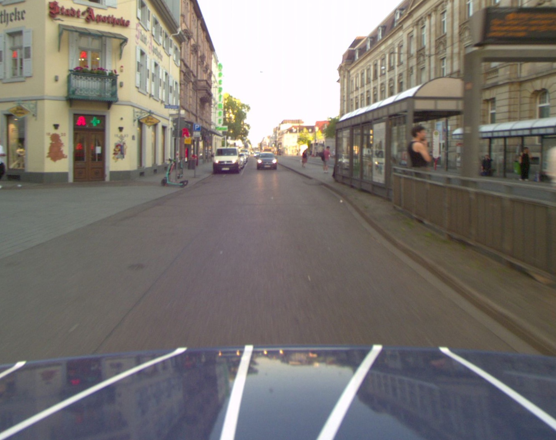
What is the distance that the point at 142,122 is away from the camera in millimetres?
17592

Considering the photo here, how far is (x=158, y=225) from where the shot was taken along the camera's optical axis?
8.51 m

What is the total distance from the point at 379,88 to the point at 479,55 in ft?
176

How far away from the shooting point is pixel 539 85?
24470mm

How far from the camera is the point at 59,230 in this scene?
785cm

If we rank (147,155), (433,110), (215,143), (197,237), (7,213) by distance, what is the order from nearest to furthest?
(197,237), (433,110), (7,213), (147,155), (215,143)

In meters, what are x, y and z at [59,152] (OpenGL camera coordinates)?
(-9.49, 2.89, -15.50)

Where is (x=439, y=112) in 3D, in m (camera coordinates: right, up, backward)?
(3.62, 2.46, -8.62)

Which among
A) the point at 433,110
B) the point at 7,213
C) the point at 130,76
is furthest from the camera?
the point at 130,76

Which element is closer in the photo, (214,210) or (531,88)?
(214,210)

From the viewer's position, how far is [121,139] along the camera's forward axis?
16984 mm

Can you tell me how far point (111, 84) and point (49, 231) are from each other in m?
10.3

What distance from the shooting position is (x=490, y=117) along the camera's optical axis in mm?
29304

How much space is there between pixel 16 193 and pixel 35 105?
14.7 feet

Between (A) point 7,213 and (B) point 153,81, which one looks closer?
(A) point 7,213

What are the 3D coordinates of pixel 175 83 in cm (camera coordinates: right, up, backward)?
(-760, 1005, -2628)

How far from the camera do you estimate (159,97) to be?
2197 centimetres

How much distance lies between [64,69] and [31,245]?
11772mm

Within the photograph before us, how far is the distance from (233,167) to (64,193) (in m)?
13.8

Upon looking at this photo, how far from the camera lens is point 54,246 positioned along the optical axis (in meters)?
6.72

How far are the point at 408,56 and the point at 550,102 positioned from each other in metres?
21.3

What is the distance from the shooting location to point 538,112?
25.4 meters

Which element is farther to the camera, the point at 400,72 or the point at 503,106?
the point at 400,72
